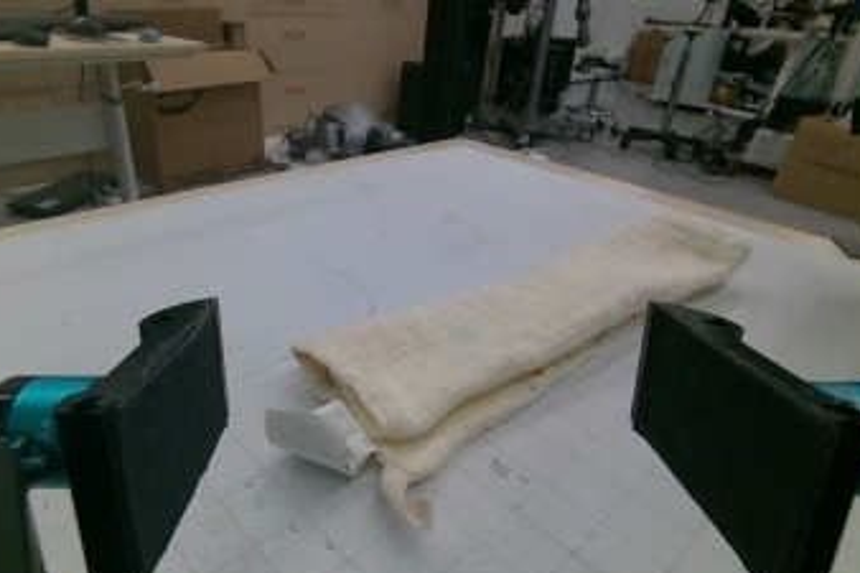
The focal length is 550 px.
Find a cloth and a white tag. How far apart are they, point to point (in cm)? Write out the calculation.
Cloth: pixel (512, 337), depth ~ 25.8 cm
White tag: pixel (316, 436), depth ~ 19.6 cm
Gap in the image plane ~ 9.0 cm
Depth gap = 25.8 - 19.6 = 6.2 cm
Distance = sqrt(gap in the image plane**2 + depth gap**2) = sqrt(9.0**2 + 6.2**2) = 10.9 cm
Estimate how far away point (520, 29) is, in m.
3.649
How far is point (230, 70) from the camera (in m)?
2.253
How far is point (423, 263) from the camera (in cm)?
36.9
